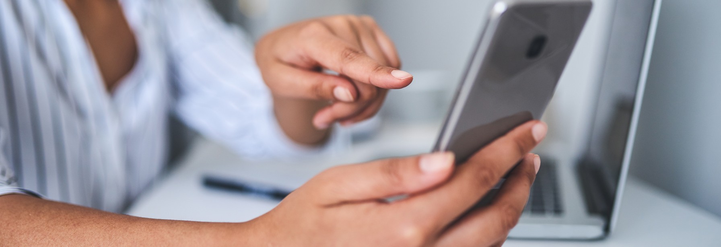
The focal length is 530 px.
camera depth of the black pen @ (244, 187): 63 centimetres
